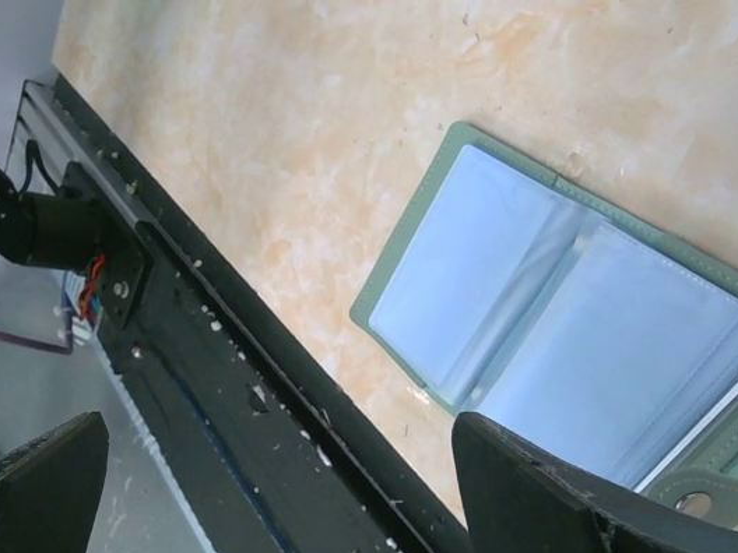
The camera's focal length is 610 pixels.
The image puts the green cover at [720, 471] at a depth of one hundred eighty-six millimetres.
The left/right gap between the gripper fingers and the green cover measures one hundred thirty-six millimetres to the right.
